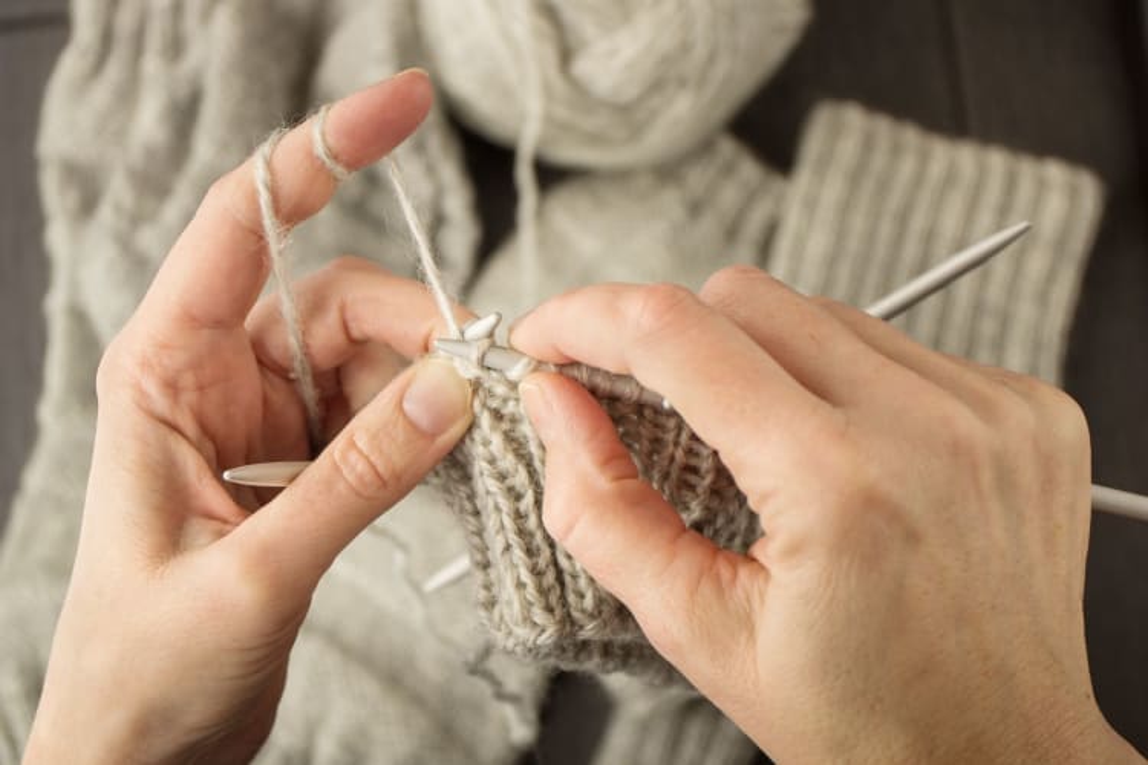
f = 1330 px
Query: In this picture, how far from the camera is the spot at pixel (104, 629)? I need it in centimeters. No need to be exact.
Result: around 33 cm
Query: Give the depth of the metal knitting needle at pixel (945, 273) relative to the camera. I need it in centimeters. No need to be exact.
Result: around 38 cm
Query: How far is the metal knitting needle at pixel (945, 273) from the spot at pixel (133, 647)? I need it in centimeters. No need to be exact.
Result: around 24 cm
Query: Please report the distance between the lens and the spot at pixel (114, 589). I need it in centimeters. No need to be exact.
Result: around 33 cm
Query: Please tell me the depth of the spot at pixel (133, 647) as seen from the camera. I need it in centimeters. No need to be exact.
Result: around 33 cm
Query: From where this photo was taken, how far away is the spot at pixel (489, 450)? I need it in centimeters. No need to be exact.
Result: around 34 cm
